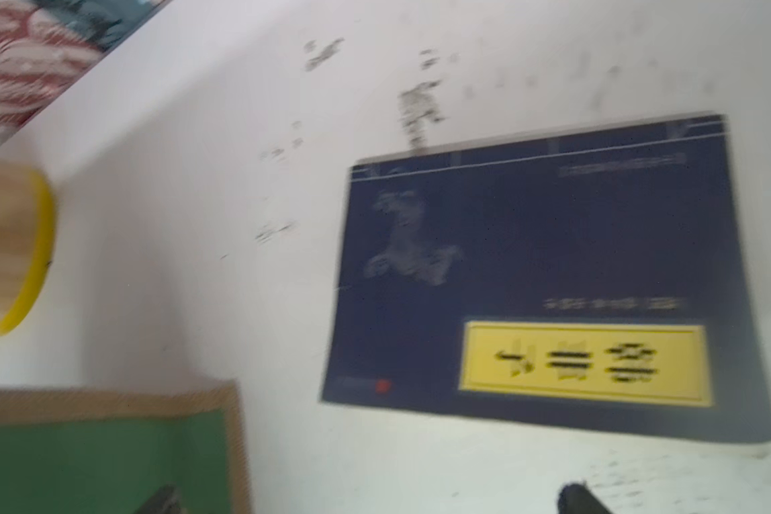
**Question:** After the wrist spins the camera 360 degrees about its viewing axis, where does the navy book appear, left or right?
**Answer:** right

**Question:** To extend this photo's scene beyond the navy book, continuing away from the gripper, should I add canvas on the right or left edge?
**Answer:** right

